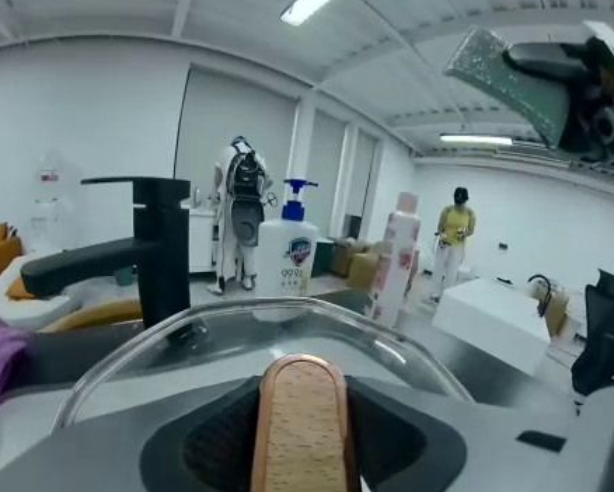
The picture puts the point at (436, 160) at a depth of 423 cm.
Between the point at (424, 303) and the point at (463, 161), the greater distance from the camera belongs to the point at (463, 161).
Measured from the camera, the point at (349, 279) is 287 cm away.
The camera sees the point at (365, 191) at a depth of 420 cm.
